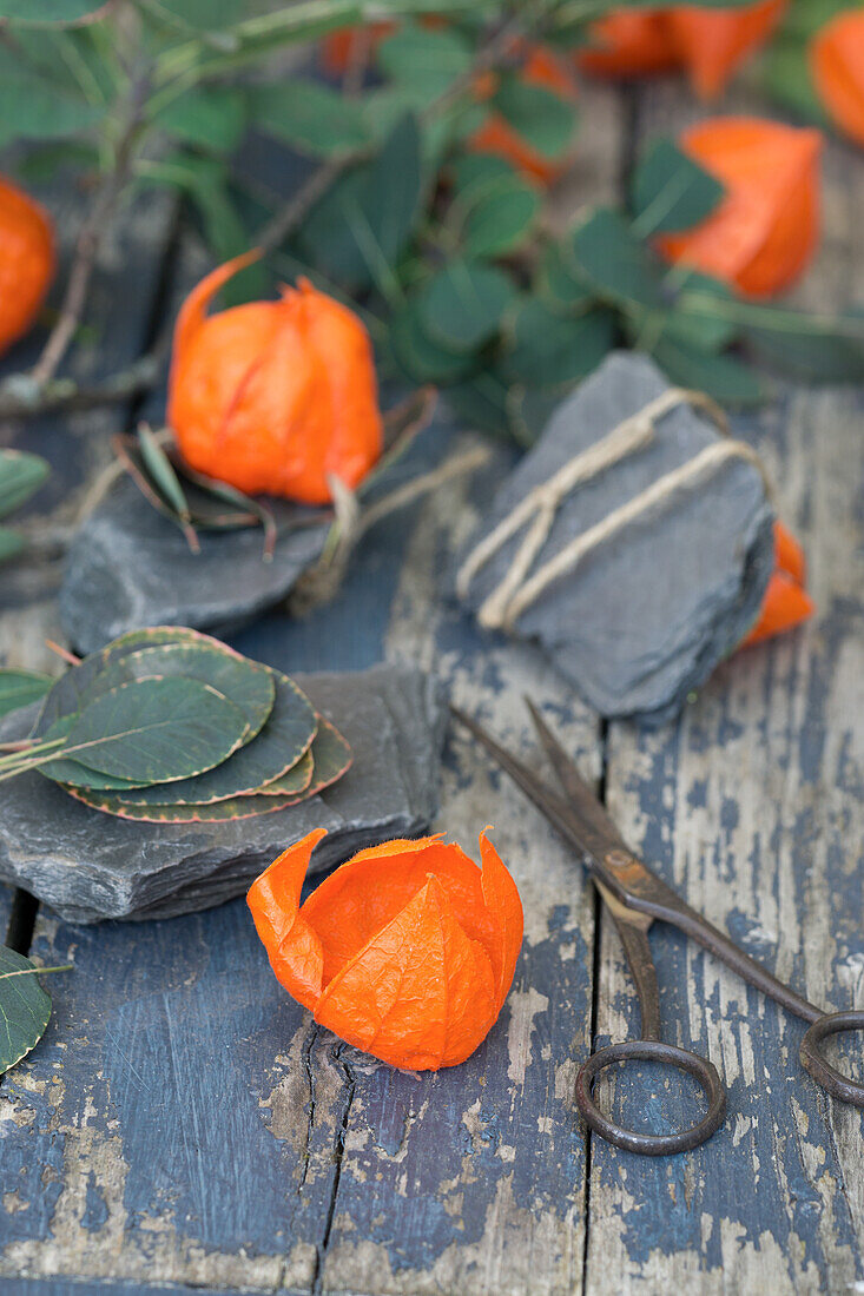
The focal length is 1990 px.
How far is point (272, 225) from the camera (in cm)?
57.7
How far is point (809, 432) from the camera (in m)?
0.561
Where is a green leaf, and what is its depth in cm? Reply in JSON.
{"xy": [236, 807], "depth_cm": 40.9}
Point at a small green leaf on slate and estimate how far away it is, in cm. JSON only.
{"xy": [155, 731], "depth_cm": 40.6}
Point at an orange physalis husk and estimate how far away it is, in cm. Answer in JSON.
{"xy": [396, 945], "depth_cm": 37.1}
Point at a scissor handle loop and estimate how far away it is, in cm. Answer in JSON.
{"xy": [652, 1055], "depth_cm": 38.9}
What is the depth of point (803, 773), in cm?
46.1
